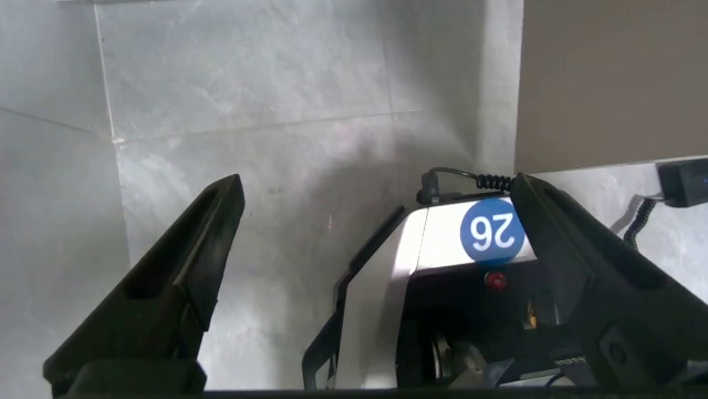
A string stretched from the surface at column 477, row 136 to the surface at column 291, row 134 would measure 16 inches.
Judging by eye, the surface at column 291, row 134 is 30 inches from the camera.
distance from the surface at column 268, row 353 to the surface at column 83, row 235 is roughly 16 inches
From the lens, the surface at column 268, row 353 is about 29 inches away.
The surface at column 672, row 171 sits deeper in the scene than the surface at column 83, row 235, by 6 inches.
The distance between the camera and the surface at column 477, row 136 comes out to 30 inches.
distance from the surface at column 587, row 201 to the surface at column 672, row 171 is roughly 7 inches
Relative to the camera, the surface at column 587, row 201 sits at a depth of 31 inches.
